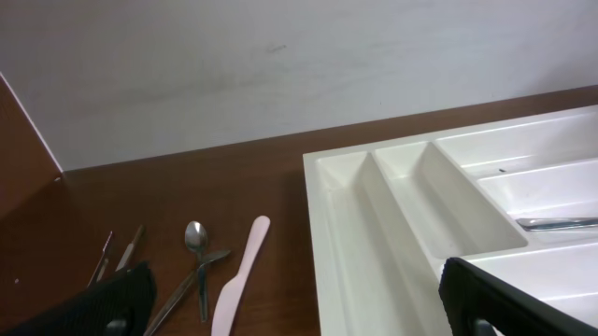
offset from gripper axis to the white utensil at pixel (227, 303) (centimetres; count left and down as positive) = [7.0, 17.5]
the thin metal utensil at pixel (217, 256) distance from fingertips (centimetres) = 28.1
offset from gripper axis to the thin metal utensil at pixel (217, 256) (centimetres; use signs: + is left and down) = [9.6, 17.4]
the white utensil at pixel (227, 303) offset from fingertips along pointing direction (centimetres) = 13.5
